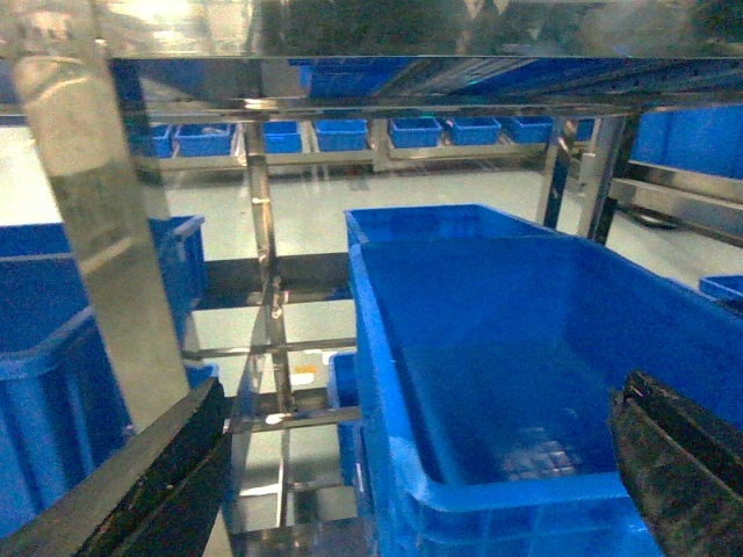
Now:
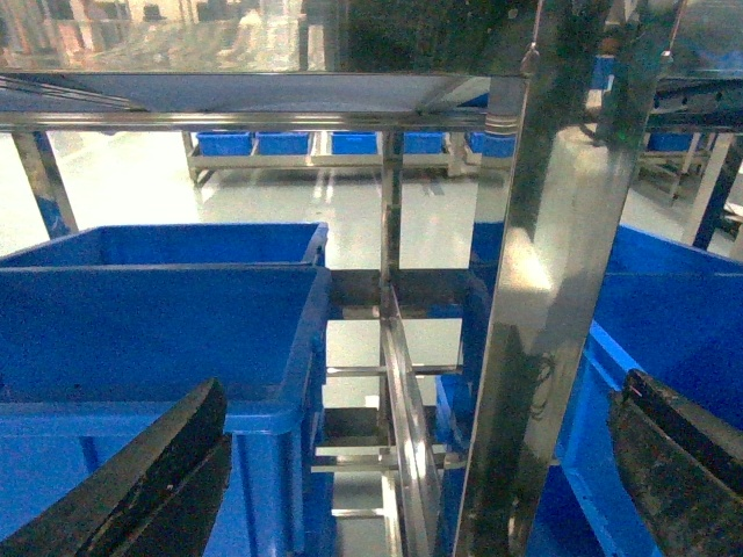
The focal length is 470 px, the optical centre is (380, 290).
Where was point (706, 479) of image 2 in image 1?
on the gripper
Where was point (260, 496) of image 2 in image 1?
[33, 436]
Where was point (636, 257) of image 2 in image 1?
[491, 232]
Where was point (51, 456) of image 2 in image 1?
out of view
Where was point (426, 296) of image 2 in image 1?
[308, 280]
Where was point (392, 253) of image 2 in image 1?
[267, 240]
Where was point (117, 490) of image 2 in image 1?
on the gripper
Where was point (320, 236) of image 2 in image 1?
[186, 227]
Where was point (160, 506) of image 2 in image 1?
on the gripper
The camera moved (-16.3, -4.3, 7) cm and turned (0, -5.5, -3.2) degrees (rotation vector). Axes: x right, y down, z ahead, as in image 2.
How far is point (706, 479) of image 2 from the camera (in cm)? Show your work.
Same point in image 1: it moves with the camera, so can't triangulate
Depth ≈ 7.2 cm
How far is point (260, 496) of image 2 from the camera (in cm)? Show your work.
Same point in image 1: (33, 436)
Lens distortion: small
With the camera's turn undone = (33, 436) rotated by (0, 5.5, 3.2) degrees = (91, 410)
Parallax in x = 91 - 260 = -169 px
Pixels from centre = 91 - 380 = -289 px
Depth = (focal length × move right - pixels from centre × move ahead) / parallax = (470 × (-16.3) - (-289) × 7) / (-169) = (-7661 - (-2023)) / (-169) = -5638 / (-169) = 33.4 cm
